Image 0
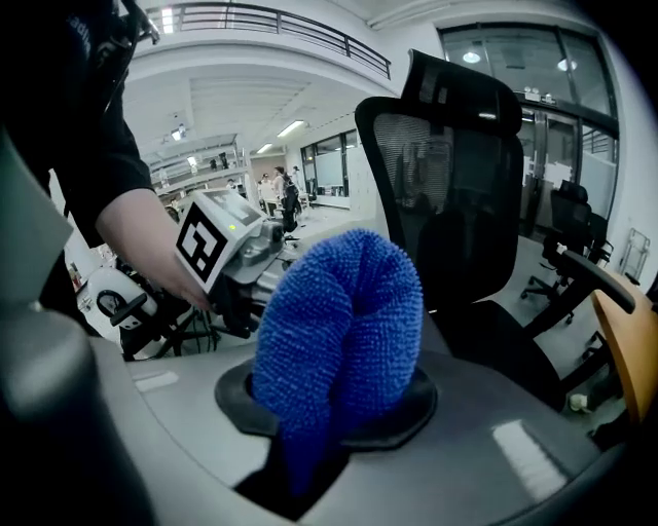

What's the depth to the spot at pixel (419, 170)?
0.291 m, roughly.
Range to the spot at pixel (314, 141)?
The spot at pixel (314, 141) sits about 4.837 m away.
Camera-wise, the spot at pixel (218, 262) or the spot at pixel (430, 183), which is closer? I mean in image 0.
Should be the spot at pixel (218, 262).
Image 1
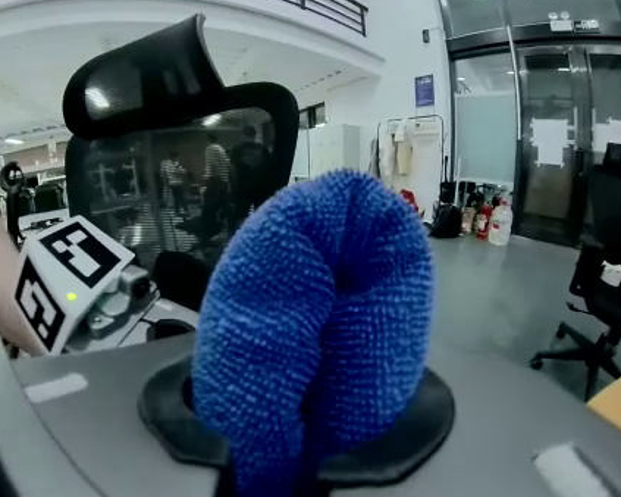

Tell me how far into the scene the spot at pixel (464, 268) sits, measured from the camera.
It's roughly 1.839 m from the lens.
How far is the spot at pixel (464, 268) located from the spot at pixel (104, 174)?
Just about 2.384 m.
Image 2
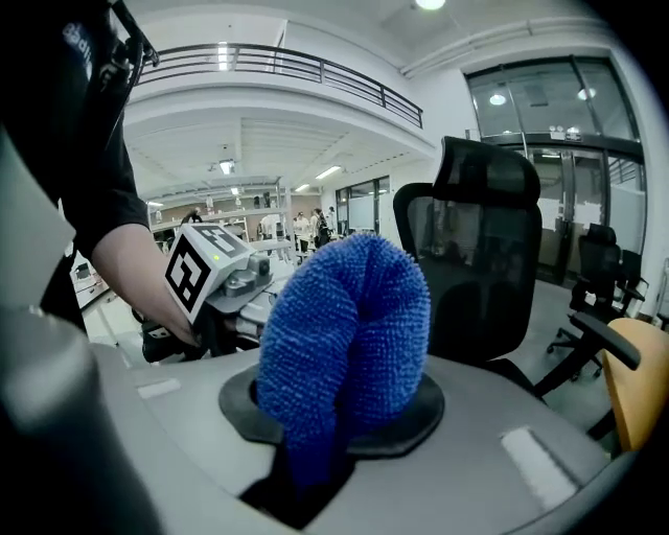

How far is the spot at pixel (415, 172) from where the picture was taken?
The camera is 3.377 m from the spot at pixel (415, 172).
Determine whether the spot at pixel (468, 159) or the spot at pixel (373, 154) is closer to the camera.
Going with the spot at pixel (468, 159).
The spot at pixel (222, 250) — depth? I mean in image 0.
Maybe 0.111 m.
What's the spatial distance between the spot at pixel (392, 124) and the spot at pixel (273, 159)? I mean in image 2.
I get 2.689 m.
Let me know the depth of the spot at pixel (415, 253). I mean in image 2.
Close to 0.380 m.
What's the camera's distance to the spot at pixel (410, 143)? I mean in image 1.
It's roughly 2.744 m from the lens.
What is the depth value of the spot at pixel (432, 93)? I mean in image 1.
About 2.338 m from the camera.
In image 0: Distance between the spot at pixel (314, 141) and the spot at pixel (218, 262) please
Somewhere around 6.345 m.
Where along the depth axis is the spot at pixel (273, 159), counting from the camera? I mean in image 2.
Roughly 3.234 m from the viewpoint.
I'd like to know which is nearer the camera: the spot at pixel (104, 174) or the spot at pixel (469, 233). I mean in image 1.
The spot at pixel (104, 174) is the nearer one.
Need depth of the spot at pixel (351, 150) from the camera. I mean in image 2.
I'd say 3.232 m.
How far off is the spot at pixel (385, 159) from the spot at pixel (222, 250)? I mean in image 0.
Estimated: 0.338 m.
